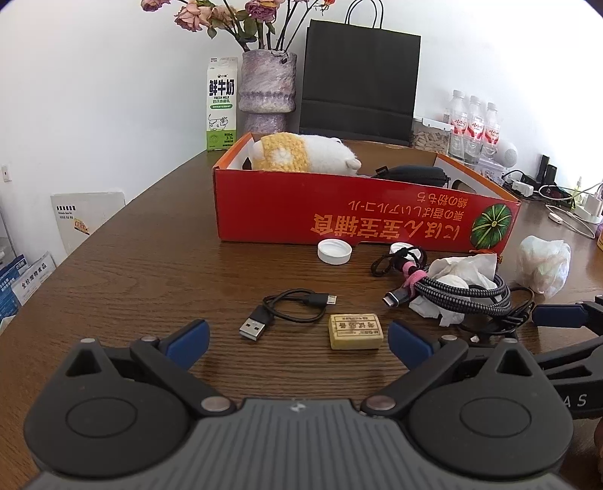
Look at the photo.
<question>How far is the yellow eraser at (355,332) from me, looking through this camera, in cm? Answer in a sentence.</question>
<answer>The distance between the lens and the yellow eraser at (355,332) is 16.3 cm.</answer>
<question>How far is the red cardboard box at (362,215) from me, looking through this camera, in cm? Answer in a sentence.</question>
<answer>The distance between the lens and the red cardboard box at (362,215) is 24.8 cm.</answer>
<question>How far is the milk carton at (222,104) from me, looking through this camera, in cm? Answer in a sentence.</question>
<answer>The distance between the lens and the milk carton at (222,104) is 57.3 cm.</answer>
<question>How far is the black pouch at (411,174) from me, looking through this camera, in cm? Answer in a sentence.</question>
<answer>The distance between the lens and the black pouch at (411,174) is 26.8 cm.</answer>
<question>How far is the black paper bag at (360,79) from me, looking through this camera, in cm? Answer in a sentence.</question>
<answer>The distance between the lens and the black paper bag at (360,79) is 52.4 cm.</answer>
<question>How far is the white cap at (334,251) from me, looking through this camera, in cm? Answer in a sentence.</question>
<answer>The distance between the lens and the white cap at (334,251) is 24.4 cm.</answer>
